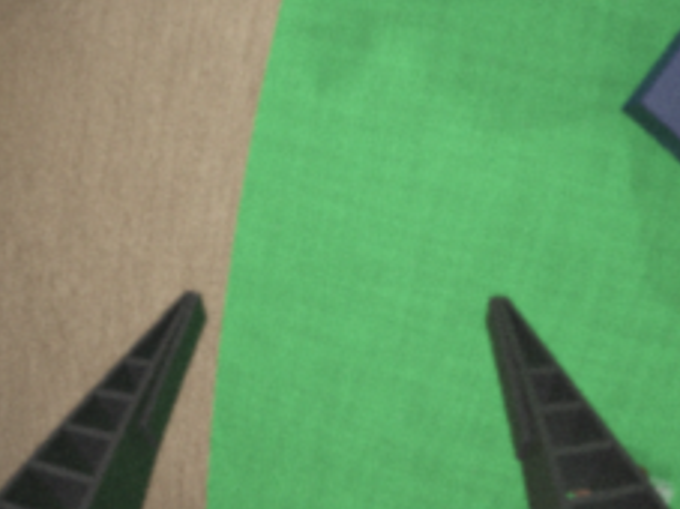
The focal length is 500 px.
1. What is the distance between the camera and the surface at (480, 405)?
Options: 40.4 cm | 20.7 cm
20.7 cm
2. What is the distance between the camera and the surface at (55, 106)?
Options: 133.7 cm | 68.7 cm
133.7 cm
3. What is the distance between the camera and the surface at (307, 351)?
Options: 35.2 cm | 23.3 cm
23.3 cm
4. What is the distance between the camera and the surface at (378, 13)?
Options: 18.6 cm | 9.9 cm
18.6 cm
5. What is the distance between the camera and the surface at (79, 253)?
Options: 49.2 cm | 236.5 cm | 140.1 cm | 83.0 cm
140.1 cm
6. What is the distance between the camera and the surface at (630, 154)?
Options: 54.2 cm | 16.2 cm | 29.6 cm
16.2 cm
